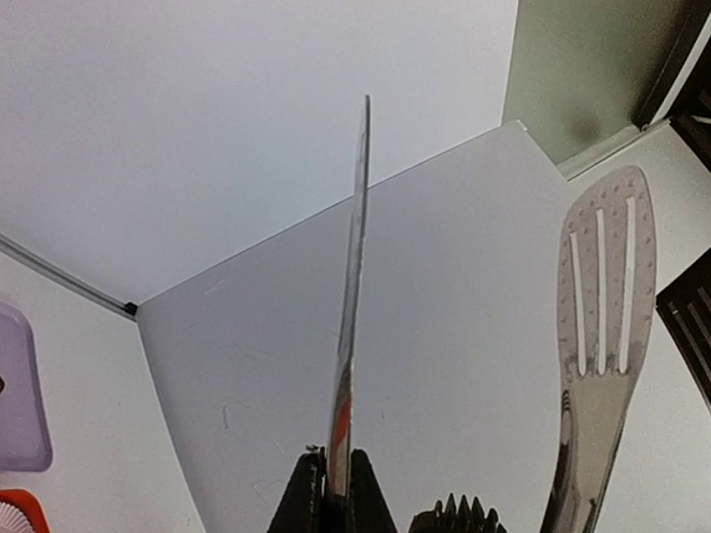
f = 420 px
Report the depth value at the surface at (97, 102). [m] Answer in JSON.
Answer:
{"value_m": 0.422}
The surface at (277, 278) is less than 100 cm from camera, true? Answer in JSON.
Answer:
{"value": true}
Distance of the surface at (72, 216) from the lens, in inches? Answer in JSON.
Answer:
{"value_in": 21.6}
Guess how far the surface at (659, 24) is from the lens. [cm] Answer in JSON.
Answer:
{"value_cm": 94.8}
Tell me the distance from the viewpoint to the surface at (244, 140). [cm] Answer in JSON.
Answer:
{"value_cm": 60.9}
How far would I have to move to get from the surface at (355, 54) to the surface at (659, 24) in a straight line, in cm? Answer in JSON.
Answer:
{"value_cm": 113.3}
